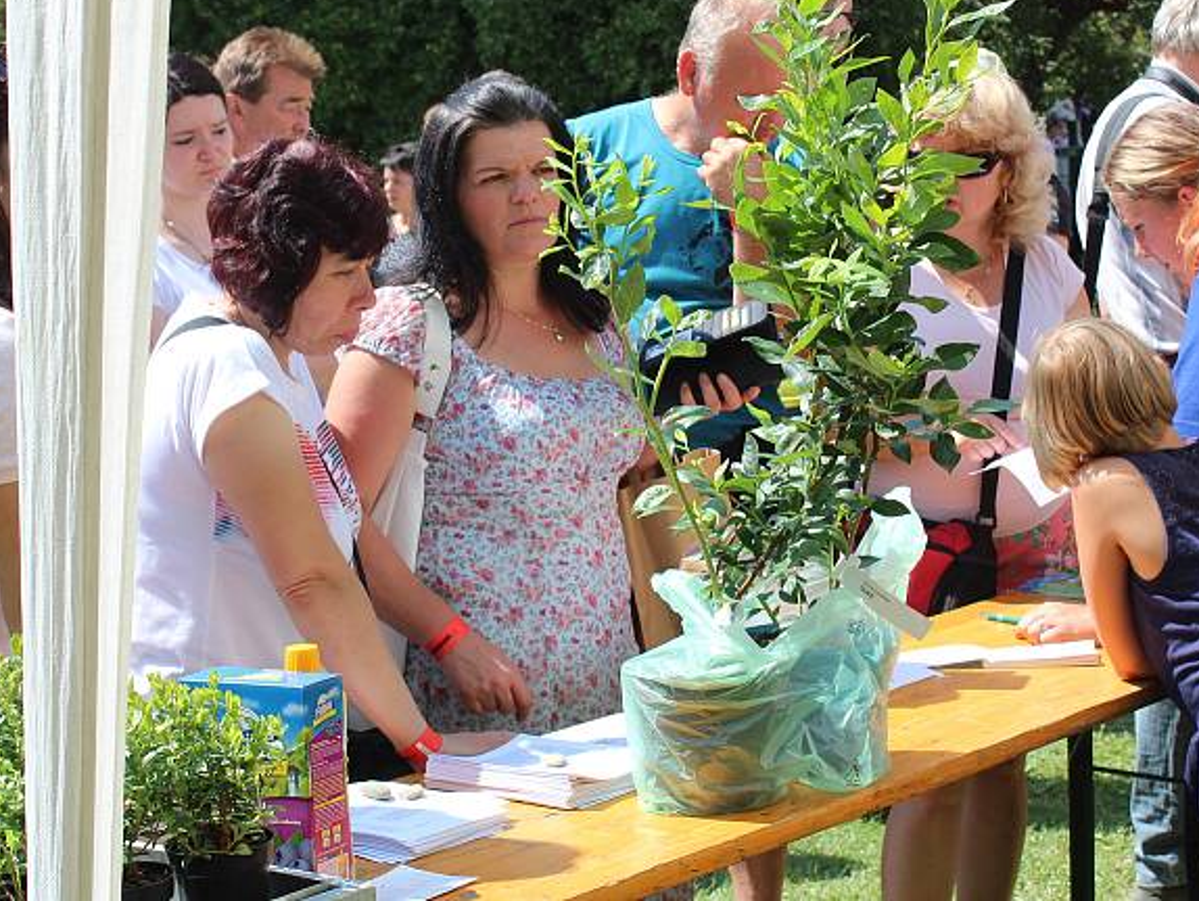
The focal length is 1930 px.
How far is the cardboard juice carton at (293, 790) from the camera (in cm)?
205.1
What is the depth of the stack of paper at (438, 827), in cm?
237.1
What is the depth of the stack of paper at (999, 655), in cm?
318.4
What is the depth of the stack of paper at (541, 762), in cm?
253.1
